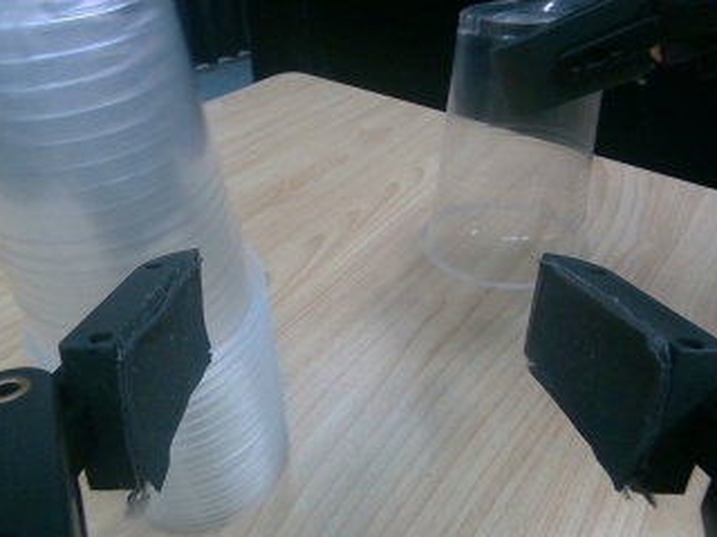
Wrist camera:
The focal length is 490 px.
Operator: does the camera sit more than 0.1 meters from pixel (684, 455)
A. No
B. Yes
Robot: A
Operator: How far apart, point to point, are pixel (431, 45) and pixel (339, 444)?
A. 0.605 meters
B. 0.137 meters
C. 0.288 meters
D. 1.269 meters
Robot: D
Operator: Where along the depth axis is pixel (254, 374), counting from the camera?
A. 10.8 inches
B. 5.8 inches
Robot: B
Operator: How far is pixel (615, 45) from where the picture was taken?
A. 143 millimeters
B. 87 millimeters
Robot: A
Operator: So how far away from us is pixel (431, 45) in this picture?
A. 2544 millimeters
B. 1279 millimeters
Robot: B
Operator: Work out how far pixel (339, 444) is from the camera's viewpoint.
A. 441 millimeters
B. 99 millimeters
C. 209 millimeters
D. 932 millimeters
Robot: C
